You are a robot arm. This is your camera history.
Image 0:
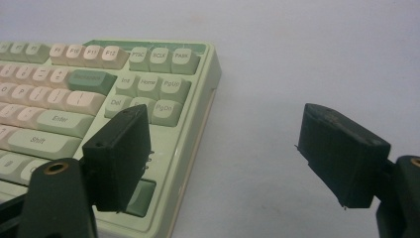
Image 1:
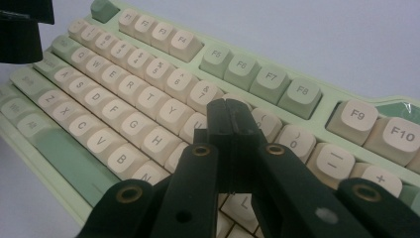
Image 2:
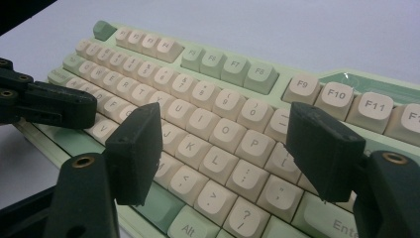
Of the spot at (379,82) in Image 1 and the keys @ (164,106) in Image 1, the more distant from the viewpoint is the spot at (379,82) in Image 1.
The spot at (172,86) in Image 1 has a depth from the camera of 13 centimetres.
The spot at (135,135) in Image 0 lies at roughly 9 centimetres from the camera.
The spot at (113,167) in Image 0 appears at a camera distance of 7 centimetres.
